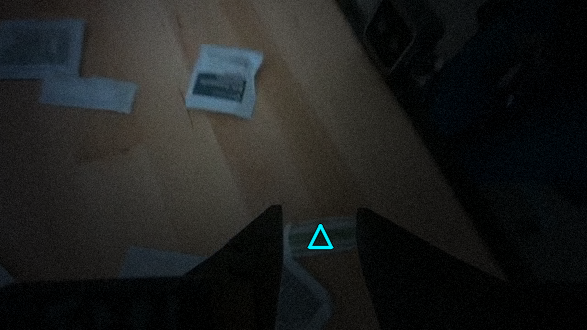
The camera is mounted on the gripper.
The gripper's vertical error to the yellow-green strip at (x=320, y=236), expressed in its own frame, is 5.2 centimeters down.
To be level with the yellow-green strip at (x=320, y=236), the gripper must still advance 6.9 centimeters.
